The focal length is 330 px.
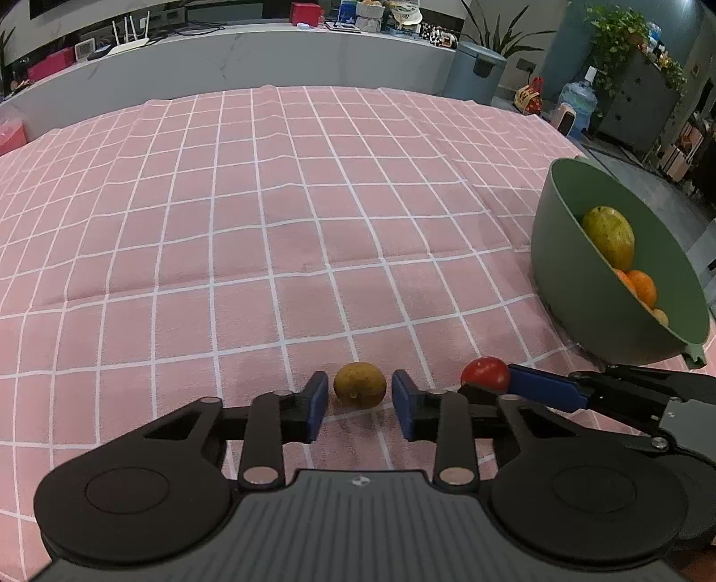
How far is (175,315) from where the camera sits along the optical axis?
181mm

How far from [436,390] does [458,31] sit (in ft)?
7.076

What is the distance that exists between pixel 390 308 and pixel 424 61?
1.730m

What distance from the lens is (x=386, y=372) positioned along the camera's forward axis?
0.612ft

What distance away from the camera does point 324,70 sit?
132.6 centimetres

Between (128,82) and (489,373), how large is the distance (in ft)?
5.706

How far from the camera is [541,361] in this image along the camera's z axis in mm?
207

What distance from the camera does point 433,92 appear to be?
5.094 ft

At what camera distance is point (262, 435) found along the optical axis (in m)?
0.077

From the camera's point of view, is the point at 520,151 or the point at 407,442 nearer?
the point at 407,442

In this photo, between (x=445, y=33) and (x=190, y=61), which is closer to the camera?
(x=190, y=61)

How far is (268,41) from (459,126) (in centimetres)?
127.1

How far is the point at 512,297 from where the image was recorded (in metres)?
0.235

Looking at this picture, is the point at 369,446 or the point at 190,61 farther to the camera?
the point at 190,61

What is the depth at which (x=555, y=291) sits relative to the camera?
210mm

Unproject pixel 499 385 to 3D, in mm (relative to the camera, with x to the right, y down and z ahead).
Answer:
(76, 47, 167)

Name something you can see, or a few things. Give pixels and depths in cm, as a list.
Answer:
- bowl [559, 268]: 19.9 cm
- tomato [485, 372]: 17.0 cm
- small yellow-brown fruit [359, 384]: 15.9 cm

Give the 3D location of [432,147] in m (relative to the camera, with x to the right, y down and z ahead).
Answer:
(0.083, -0.174, 0.348)
